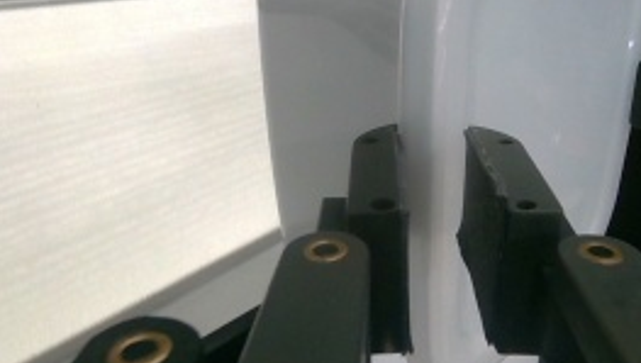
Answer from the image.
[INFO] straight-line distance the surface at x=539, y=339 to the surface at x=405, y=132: 5.1 centimetres
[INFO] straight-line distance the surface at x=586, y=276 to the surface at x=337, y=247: 3.4 centimetres
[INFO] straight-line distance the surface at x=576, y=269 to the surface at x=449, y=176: 5.0 centimetres
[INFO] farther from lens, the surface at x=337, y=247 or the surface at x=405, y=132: the surface at x=405, y=132
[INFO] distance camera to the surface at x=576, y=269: 6.7 centimetres
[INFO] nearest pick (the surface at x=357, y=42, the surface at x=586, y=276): the surface at x=586, y=276
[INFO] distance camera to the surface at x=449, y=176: 11.6 centimetres
